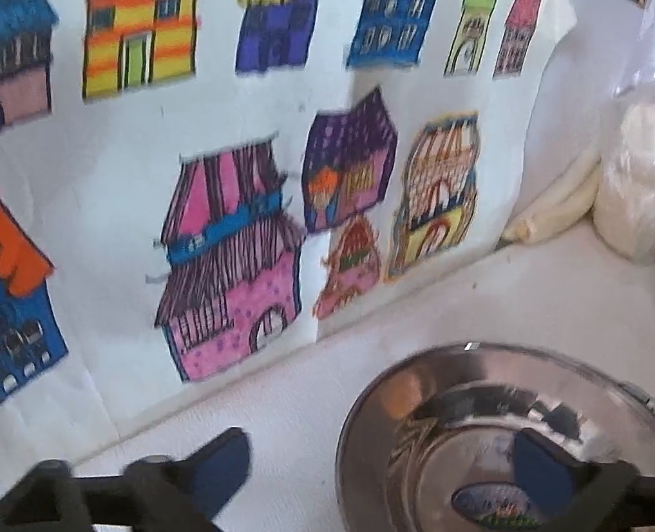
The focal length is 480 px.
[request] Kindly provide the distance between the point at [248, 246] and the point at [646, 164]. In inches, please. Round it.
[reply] 13 inches
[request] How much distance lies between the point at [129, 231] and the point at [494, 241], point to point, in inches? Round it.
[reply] 11 inches
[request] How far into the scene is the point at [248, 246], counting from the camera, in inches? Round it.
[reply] 8 inches
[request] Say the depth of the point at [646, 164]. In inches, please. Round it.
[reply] 13 inches
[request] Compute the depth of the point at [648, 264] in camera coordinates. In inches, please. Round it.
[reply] 15 inches
